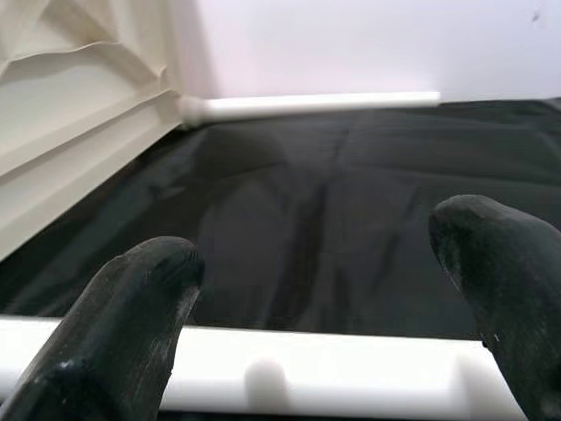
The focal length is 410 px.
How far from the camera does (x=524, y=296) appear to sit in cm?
6.7

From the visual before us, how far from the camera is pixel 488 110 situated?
0.524 m

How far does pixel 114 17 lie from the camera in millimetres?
412

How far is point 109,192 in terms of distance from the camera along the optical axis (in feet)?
1.166

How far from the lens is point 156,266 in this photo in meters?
0.079

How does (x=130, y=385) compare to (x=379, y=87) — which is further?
(x=379, y=87)

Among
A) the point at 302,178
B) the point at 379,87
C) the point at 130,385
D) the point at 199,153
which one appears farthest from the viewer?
the point at 379,87

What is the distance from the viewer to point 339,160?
0.394 metres

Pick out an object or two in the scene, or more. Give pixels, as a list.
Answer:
- white leg (307,370)

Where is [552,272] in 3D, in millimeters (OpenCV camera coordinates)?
(43, 10, 64)

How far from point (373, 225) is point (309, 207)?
0.174 feet

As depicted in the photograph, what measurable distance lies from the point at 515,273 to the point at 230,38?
0.613 m

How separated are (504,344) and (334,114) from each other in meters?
0.532

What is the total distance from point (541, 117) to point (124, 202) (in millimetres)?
476

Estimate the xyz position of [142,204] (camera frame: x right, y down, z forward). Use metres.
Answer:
(-0.112, -0.005, 0.325)

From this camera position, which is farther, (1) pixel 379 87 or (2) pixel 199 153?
(1) pixel 379 87

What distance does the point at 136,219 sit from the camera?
0.298m

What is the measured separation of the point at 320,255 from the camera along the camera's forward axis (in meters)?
0.233
